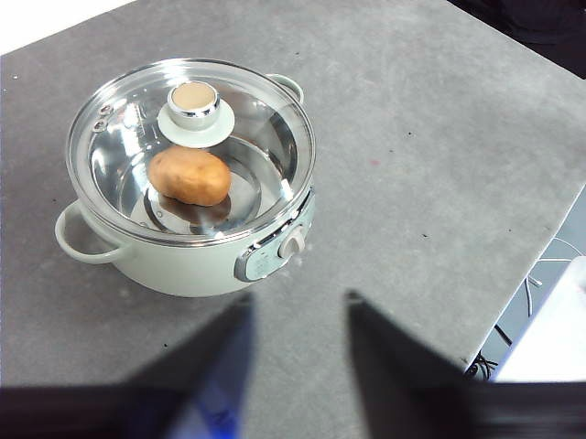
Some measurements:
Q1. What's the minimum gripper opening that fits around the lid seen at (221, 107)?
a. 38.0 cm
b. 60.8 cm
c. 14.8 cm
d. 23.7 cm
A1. d.

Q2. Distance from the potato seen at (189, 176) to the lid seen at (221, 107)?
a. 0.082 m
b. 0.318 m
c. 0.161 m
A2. a.

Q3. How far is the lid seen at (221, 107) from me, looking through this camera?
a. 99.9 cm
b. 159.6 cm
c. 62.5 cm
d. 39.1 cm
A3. d.

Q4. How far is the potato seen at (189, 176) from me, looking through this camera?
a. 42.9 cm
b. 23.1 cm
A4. a.

